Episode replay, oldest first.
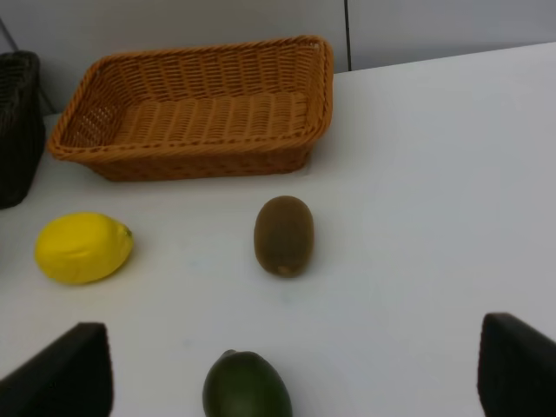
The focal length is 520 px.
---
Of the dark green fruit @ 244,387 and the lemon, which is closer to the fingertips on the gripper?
the dark green fruit
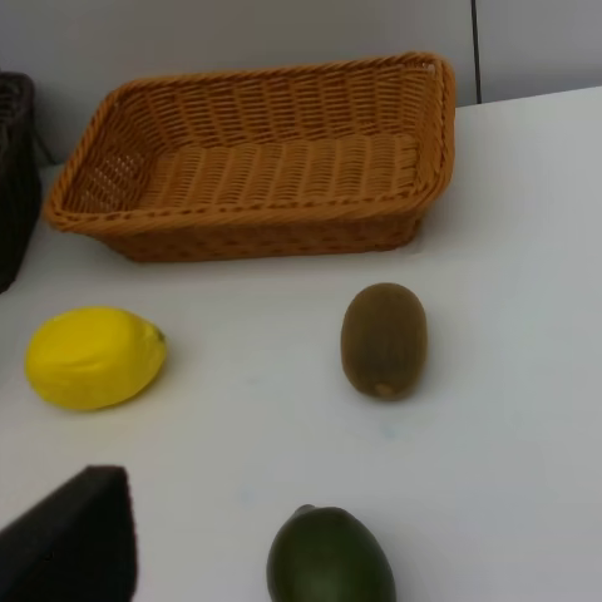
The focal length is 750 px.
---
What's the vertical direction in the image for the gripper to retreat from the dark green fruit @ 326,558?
up
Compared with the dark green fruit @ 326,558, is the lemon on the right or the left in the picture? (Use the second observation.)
left
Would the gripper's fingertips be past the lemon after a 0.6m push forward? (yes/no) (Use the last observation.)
yes
